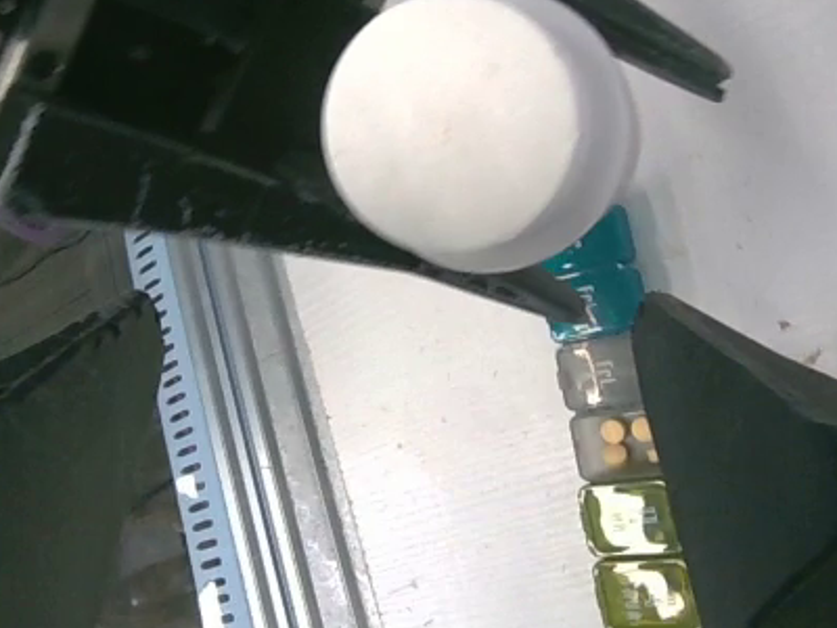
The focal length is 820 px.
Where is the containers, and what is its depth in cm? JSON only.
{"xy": [622, 438], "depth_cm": 32.8}
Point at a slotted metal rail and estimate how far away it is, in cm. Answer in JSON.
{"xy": [237, 499], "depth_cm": 46.7}
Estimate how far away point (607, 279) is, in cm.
33.8
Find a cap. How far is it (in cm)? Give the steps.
Location: (478, 130)
Endpoints: (325, 156), (633, 105)
Size in pixels = √((633 − 325)² + (156 − 105)²) = 312 px
Physical size ≈ 4.9 cm
Distance = focal length × physical size ÷ size in pixels = 820 × 4.9 ÷ 312 = 12.9 cm
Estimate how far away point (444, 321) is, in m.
0.404
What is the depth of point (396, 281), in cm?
42.2
